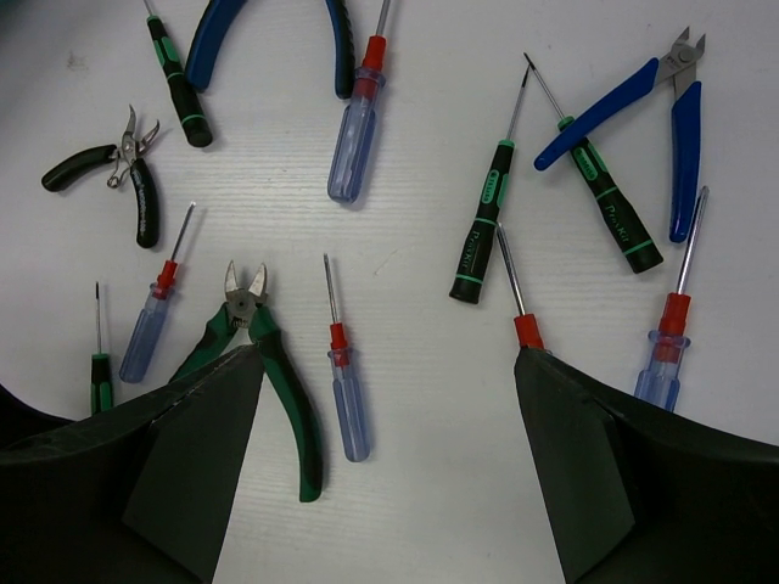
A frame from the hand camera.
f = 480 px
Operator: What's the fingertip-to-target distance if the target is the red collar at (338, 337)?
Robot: My estimate: 0.143 meters.
